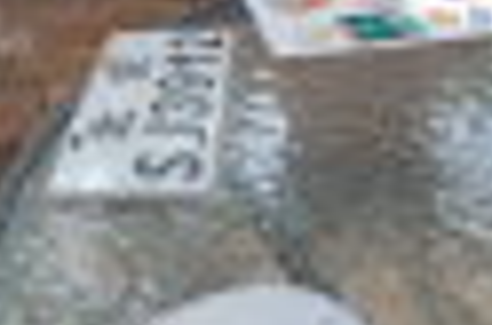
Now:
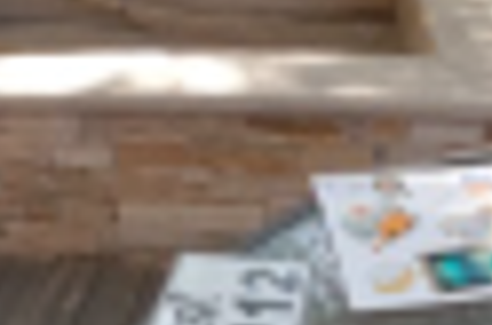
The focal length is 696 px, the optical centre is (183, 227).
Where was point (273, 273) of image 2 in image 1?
[200, 38]
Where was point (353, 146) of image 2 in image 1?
hidden
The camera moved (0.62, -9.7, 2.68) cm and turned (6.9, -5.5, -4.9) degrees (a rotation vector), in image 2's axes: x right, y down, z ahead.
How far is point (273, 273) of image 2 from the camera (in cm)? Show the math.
Same point in image 1: (200, 38)
Lens distortion: too large to triangulate
Depth ≈ 43.9 cm
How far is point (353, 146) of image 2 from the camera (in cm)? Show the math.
Same point in image 1: hidden, so can't triangulate
Depth ≈ 134.6 cm
